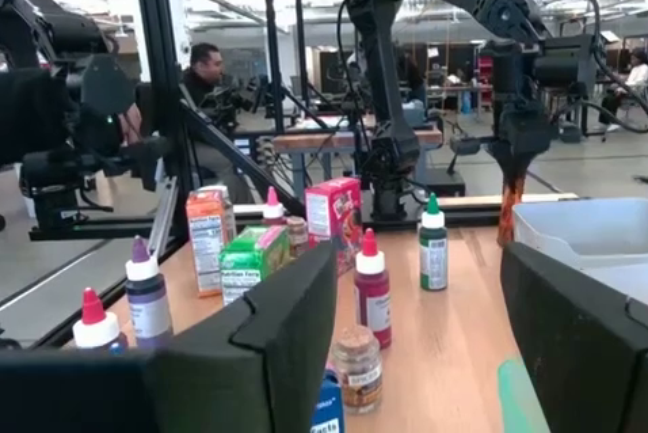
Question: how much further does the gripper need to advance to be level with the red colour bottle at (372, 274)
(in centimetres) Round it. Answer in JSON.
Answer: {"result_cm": 26}

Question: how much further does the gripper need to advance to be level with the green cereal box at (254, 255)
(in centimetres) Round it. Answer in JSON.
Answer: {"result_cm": 23}

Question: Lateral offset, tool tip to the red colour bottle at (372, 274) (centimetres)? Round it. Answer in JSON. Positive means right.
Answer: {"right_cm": -2}

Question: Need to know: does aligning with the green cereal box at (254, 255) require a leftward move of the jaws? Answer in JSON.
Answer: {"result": true}

